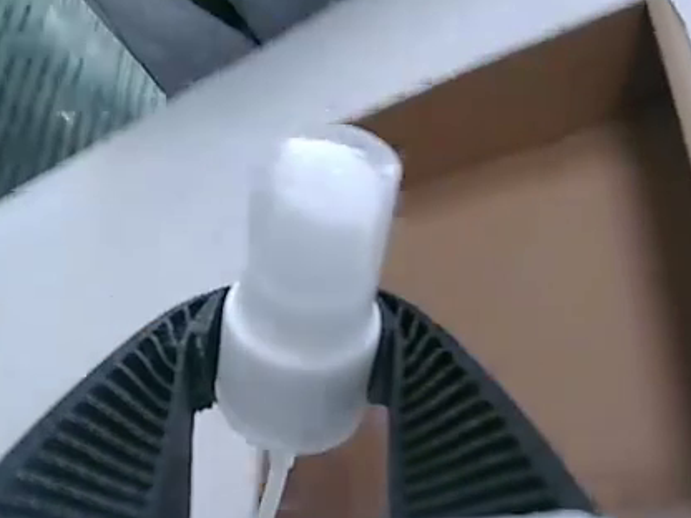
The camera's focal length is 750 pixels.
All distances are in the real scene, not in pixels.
### Estimate the distance that separates point (532, 113) and point (489, 321). Tell me briefly.
The distance separating point (532, 113) and point (489, 321) is roughly 0.083 meters.

### camera to point (288, 67) distance pls
Tell me briefly.
Point (288, 67) has a depth from the camera of 0.443 meters.

### Looking at this photo, what's the depth of point (532, 113)? Tell me briefly.
Measured from the camera, point (532, 113) is 0.296 meters away.

### how far apart point (20, 470) and point (236, 485)
Answer in a sentence.
Measured point to point, point (20, 470) and point (236, 485) are 0.239 meters apart.

